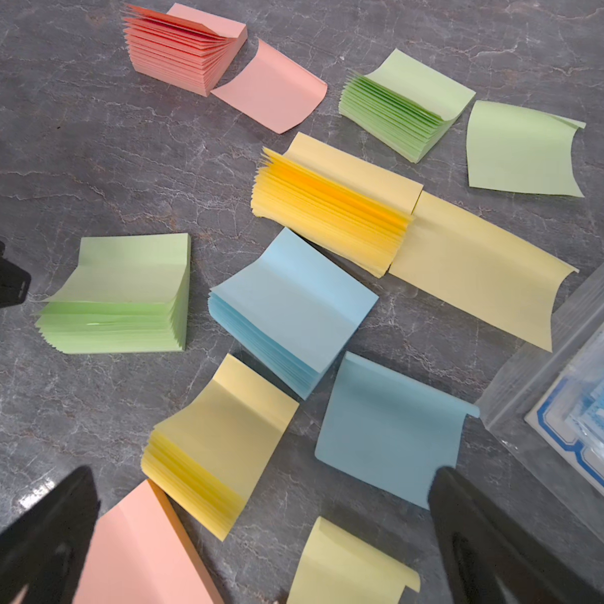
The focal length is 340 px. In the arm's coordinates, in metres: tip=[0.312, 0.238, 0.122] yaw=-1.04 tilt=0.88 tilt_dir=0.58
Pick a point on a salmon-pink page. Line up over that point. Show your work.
Salmon-pink page: pixel (269, 86)
Spot straight below the gripper: (274, 469)
Offset right in the picture ≈ -0.003 m
Offset up in the picture ≈ 0.289 m
Picture right, in the arm's axes = (cos(yaw), sin(yaw)) = (cos(-1.04), sin(-1.04)) = (0.506, -0.862)
Picture up, in the arm's axes = (-sin(yaw), cos(yaw)) = (0.862, 0.506)
Move = offset right * picture right + offset up * picture up = -0.003 * (0.506, -0.862) + 0.289 * (0.862, 0.506) = (0.248, 0.149) m
Goal = tip + move = (0.312, 0.238) + (0.248, 0.149) = (0.560, 0.387) m
Distance to move = sqrt(0.248^2 + 0.149^2) = 0.289 m
Lined up before the move (within 0.02 m)? 0.289 >= 0.02, so no
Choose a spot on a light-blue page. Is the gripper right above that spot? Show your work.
Light-blue page: pixel (386, 445)
Spot straight below the gripper: (274, 469)
Offset right in the picture ≈ 0.065 m
Offset up in the picture ≈ 0.013 m
Picture right, in the arm's axes = (cos(yaw), sin(yaw)) = (cos(-1.04), sin(-1.04)) = (0.506, -0.862)
Picture up, in the arm's axes = (-sin(yaw), cos(yaw)) = (0.862, 0.506)
Move = offset right * picture right + offset up * picture up = 0.065 * (0.506, -0.862) + 0.013 * (0.862, 0.506) = (0.044, -0.049) m
Goal = tip + move = (0.312, 0.238) + (0.044, -0.049) = (0.356, 0.189) m
Distance to move = sqrt(0.044^2 + (-0.049)^2) = 0.066 m
Lined up (within 0.02 m)? 0.066 >= 0.02, so no
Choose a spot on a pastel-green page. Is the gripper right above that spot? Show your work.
Pastel-green page: pixel (519, 148)
Spot straight below the gripper: (274, 469)
Offset right in the picture ≈ 0.193 m
Offset up in the picture ≈ 0.215 m
Picture right, in the arm's axes = (cos(yaw), sin(yaw)) = (cos(-1.04), sin(-1.04)) = (0.506, -0.862)
Picture up, in the arm's axes = (-sin(yaw), cos(yaw)) = (0.862, 0.506)
Move = offset right * picture right + offset up * picture up = 0.193 * (0.506, -0.862) + 0.215 * (0.862, 0.506) = (0.283, -0.058) m
Goal = tip + move = (0.312, 0.238) + (0.283, -0.058) = (0.595, 0.180) m
Distance to move = sqrt(0.283^2 + (-0.058)^2) = 0.289 m
Lined up (within 0.02 m)? 0.289 >= 0.02, so no
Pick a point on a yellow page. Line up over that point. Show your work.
Yellow page: pixel (475, 262)
Spot straight below the gripper: (274, 469)
Offset right in the picture ≈ 0.139 m
Offset up in the picture ≈ 0.122 m
Picture right, in the arm's axes = (cos(yaw), sin(yaw)) = (cos(-1.04), sin(-1.04)) = (0.506, -0.862)
Picture up, in the arm's axes = (-sin(yaw), cos(yaw)) = (0.862, 0.506)
Move = offset right * picture right + offset up * picture up = 0.139 * (0.506, -0.862) + 0.122 * (0.862, 0.506) = (0.175, -0.058) m
Goal = tip + move = (0.312, 0.238) + (0.175, -0.058) = (0.487, 0.180) m
Distance to move = sqrt(0.175^2 + (-0.058)^2) = 0.184 m
Lined up before the move (within 0.02 m)? 0.184 >= 0.02, so no
